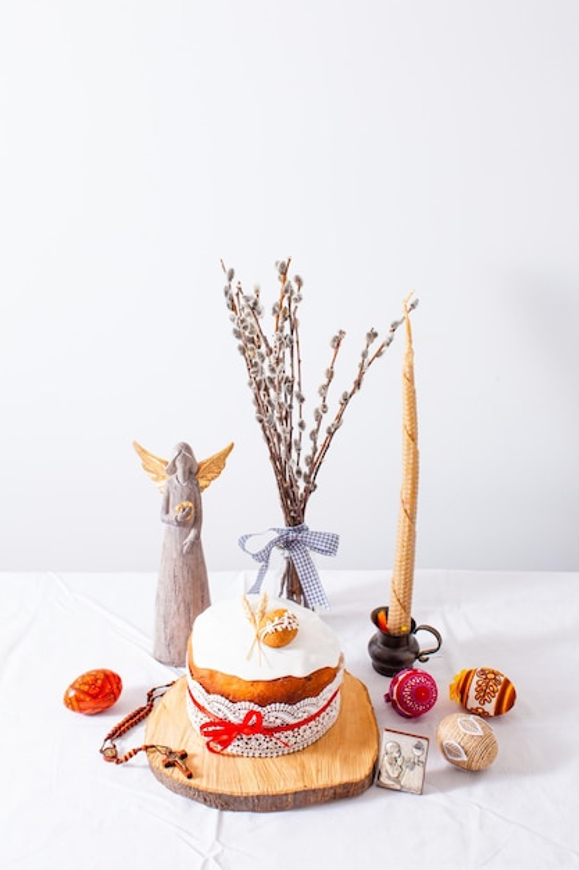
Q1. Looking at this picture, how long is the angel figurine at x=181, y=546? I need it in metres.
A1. approx. 0.23 m

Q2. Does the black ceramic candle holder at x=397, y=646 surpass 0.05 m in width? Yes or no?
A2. yes

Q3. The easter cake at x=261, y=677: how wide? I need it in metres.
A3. approx. 0.15 m

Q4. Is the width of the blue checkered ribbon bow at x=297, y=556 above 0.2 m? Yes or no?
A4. no

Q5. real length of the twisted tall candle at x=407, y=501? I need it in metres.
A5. approx. 0.36 m

